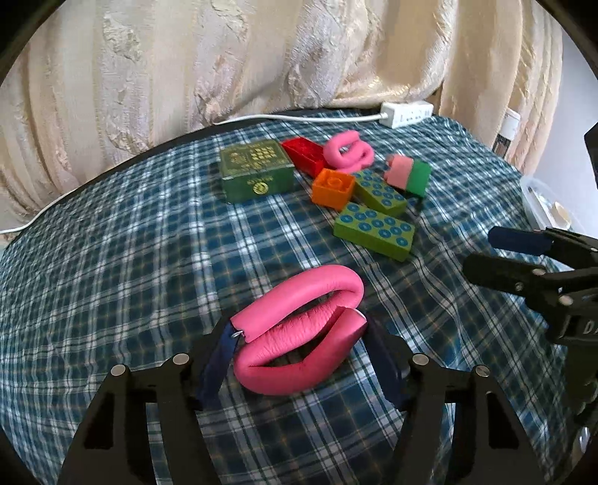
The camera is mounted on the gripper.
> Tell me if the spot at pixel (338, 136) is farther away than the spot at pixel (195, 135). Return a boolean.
false
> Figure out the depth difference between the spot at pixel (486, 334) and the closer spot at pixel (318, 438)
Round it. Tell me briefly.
It's 1in farther away.
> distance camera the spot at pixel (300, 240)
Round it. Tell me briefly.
Estimated at 7in.
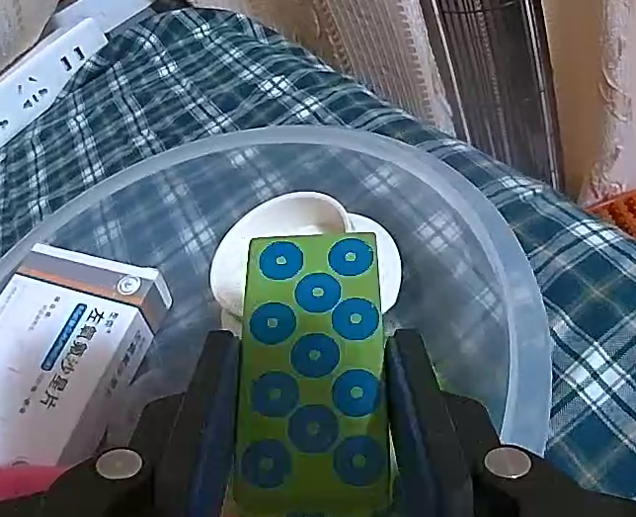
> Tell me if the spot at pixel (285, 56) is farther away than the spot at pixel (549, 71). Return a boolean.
false
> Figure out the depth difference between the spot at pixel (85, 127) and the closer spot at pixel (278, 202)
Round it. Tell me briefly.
It's 7in farther away.
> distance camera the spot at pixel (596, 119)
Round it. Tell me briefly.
Estimated at 32in.
